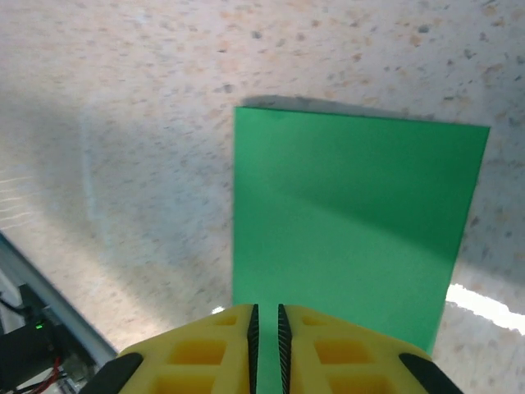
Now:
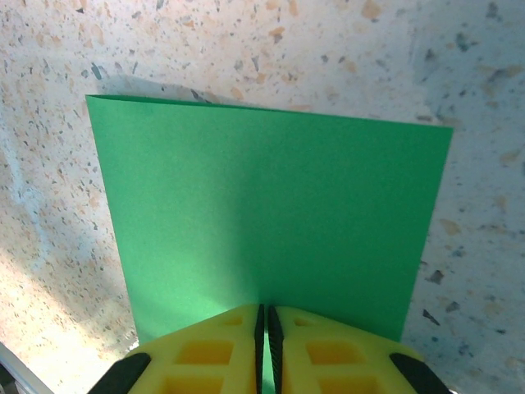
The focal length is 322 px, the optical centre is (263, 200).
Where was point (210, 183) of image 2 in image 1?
[305, 155]
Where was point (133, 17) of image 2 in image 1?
[261, 52]
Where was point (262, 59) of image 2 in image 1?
[346, 72]
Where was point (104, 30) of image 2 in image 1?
[239, 62]
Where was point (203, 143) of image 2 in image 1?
[303, 127]
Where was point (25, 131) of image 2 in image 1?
[160, 135]
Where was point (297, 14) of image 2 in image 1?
[370, 44]
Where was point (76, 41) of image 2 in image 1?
[216, 69]
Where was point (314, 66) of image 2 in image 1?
[380, 73]
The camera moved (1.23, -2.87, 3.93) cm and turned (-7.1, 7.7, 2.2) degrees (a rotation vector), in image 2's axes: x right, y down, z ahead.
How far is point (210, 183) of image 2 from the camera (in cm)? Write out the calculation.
Same point in image 1: (305, 155)
Lens distortion: small
Without the rotation = (305, 155) rotated by (7.1, -7.7, -2.2) degrees = (259, 113)
Disparity in y = 113 - 183 = -70 px
Pixels from centre = 113 - 200 = -87 px
Depth = (focal length · move down - pixels from centre · move ahead) / disparity = (322 · (-2.87) - (-87) · 3.93) / (-70) = (-924.14 - (-341.91)) / (-70) = -582.23 / (-70) = 8.3 cm
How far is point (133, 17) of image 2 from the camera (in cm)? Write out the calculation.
Same point in image 1: (261, 52)
Lens distortion: small
Without the rotation = (261, 52) rotated by (7.1, -7.7, -2.2) degrees = (209, -1)
Disparity in x = 209 - 133 = 76 px
Pixels from centre = 209 - 263 = -54 px
Depth = (focal length · move right - pixels from centre · move ahead) / disparity = (322 · 1.23 - (-54) · 3.93) / 76 = (396.06 - (-212.22)) / 76 = 608.28 / 76 = 8.0 cm
